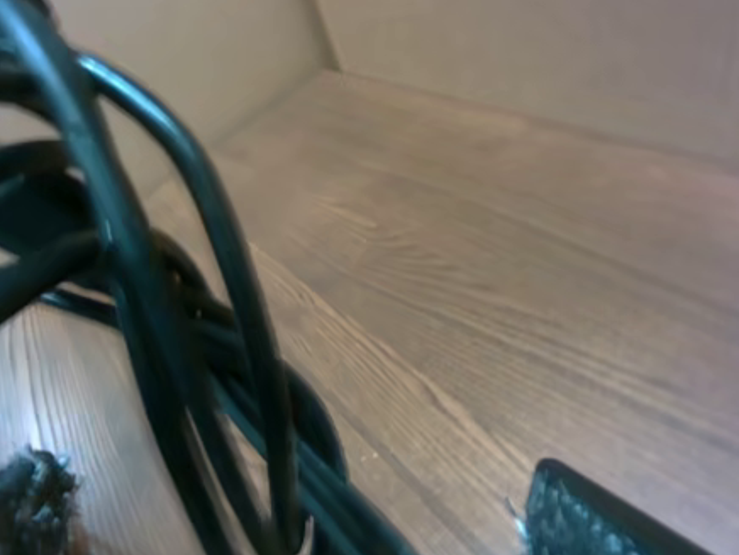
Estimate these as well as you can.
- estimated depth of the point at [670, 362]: 47.1 centimetres
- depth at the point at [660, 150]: 64.7 centimetres
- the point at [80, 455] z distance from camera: 58.2 centimetres
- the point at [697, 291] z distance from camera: 51.0 centimetres
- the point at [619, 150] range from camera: 66.8 centimetres
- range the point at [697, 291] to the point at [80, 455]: 64.0 centimetres
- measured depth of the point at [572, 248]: 58.6 centimetres
